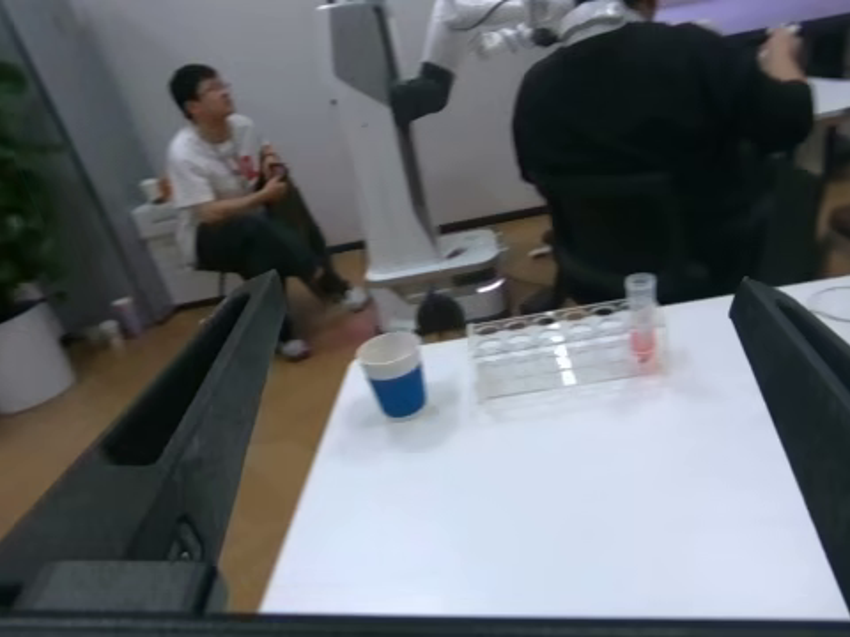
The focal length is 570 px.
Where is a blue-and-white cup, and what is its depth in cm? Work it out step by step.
Position in the image: (390, 353)
Opposite edges: (387, 335), (395, 418)
Size in the image = √((395 − 387)² + (418 − 335)²) = 83 px
Actual size ≈ 10.3 cm
Depth = focal length × actual size ÷ size in the image = 570 × 10.3 ÷ 83 = 70.7 cm
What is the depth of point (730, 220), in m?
1.24
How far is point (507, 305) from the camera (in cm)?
247.2
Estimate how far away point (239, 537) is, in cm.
157.8
